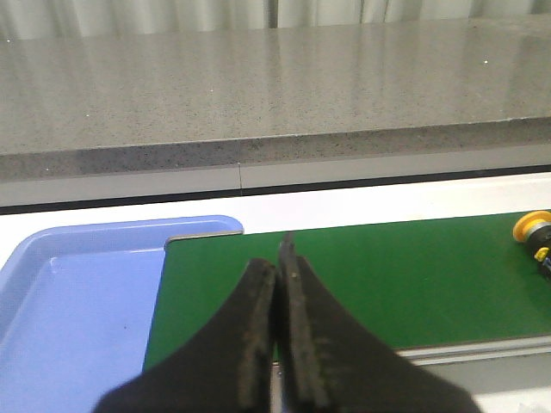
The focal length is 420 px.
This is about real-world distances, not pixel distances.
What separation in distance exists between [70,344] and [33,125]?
360 millimetres

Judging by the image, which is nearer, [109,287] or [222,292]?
[222,292]

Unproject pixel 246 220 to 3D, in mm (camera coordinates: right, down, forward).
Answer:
(-40, 45, 568)

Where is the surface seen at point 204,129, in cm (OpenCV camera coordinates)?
(-10.2, -8.2, 59.8)

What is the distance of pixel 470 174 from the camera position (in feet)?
2.100

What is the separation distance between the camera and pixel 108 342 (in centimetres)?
41.0

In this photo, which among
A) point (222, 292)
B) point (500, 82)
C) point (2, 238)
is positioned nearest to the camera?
point (222, 292)

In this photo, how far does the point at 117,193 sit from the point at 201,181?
12.0 cm

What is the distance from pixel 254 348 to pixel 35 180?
602 millimetres

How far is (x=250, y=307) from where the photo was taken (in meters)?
0.088

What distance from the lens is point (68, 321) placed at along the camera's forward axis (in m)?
0.434

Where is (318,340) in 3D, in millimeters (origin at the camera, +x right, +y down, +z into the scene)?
(7, 27, 74)

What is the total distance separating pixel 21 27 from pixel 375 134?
98.3 cm

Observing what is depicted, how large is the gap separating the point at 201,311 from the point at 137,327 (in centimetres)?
10.9

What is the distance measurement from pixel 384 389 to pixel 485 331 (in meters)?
0.315

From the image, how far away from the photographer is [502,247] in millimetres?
403

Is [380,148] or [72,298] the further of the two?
[380,148]

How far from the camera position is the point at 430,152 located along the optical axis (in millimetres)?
606

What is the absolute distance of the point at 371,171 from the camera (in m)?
0.625

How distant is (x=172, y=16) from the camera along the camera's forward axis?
3.660 feet

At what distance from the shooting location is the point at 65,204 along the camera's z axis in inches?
23.93

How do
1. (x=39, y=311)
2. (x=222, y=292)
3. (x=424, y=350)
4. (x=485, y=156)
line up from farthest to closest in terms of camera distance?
(x=485, y=156)
(x=39, y=311)
(x=222, y=292)
(x=424, y=350)
